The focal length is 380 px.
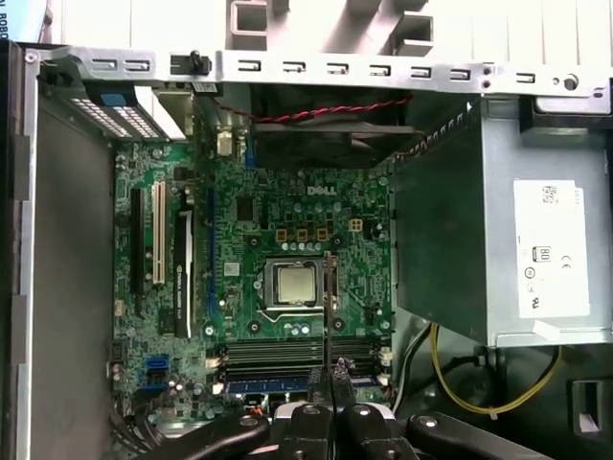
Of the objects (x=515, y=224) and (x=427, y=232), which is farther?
(x=427, y=232)

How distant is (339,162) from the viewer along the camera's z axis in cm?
29.1

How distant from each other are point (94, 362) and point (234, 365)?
0.360 feet

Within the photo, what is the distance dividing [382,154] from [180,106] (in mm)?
141

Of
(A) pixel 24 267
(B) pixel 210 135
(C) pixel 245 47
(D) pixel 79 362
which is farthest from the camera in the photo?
(C) pixel 245 47

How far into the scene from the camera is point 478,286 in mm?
220

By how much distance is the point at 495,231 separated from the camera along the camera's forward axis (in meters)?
0.21

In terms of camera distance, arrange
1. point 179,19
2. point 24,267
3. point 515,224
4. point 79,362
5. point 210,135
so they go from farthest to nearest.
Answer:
point 179,19
point 210,135
point 79,362
point 515,224
point 24,267

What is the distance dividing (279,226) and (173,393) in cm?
16.7

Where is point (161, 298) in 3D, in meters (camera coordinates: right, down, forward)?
(-0.125, 0.055, 0.329)

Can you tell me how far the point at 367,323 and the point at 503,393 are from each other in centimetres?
14.8

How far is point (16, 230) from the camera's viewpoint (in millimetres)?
176

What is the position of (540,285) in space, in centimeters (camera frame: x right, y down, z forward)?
(13.4, 2.8, 21.4)

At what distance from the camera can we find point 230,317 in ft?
1.10

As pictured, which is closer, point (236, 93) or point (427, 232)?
point (236, 93)

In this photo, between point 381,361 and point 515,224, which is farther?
point 381,361

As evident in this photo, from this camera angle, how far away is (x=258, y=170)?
1.126 ft

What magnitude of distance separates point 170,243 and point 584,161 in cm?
30.3

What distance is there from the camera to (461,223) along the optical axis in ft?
0.79

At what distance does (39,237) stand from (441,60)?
0.25 m

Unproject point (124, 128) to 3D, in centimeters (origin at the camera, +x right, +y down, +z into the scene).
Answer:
(-14.3, -8.4, 29.7)

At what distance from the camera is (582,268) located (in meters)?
0.22

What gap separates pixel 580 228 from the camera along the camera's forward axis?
21.7 cm
